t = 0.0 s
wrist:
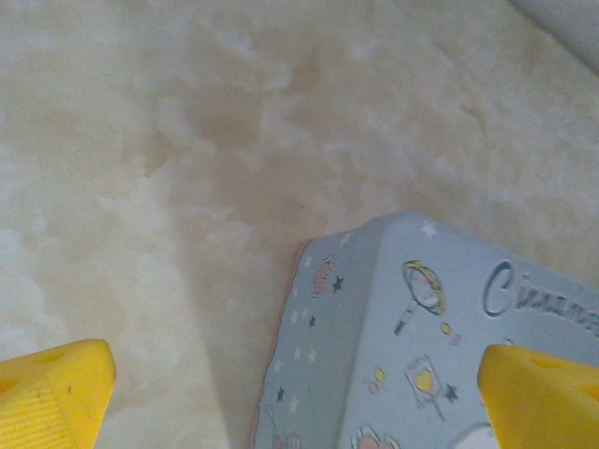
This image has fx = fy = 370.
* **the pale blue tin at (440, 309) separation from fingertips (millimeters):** 60
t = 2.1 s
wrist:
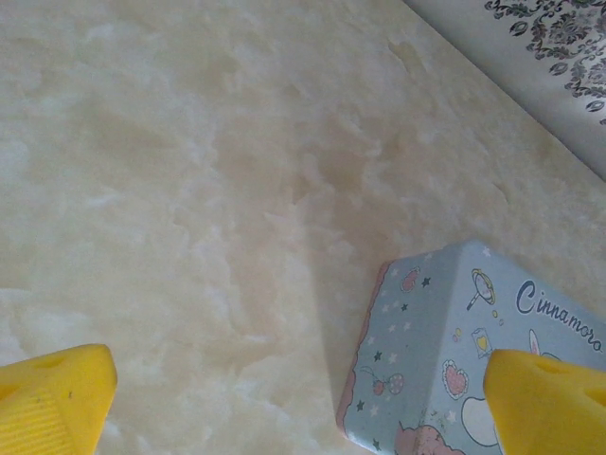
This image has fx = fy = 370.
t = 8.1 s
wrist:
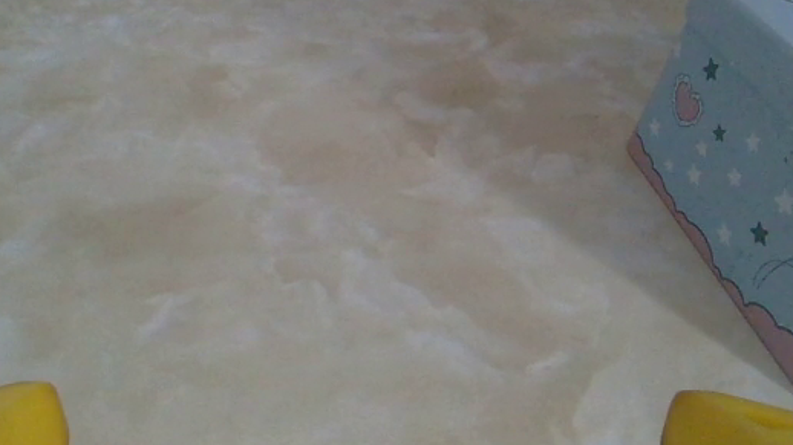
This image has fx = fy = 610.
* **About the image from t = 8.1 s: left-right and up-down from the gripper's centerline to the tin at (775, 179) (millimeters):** 119 to the right / 2 up
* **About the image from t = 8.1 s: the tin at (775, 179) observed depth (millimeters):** 172
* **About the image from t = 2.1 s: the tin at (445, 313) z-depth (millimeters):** 194
